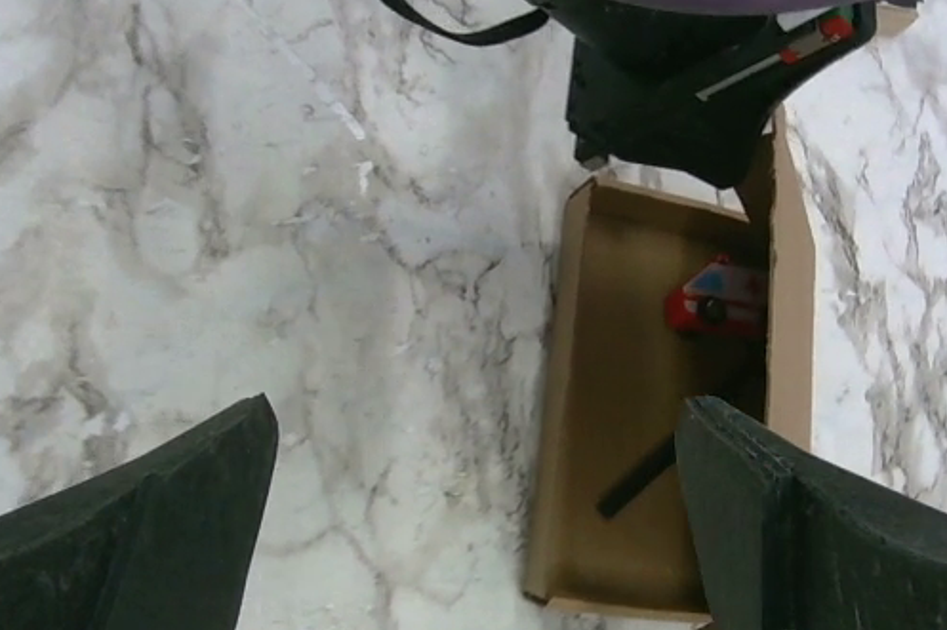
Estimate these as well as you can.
Lining my fingers up with the box seen at <622, 372> takes a sideways move of 2.6 inches right.
The horizontal offset in the image from the tool tip to the small red toy ambulance is 4.7 inches right.
Along where the gripper points, the separation between its tips and the box seen at <622, 372> is 5.5 inches.
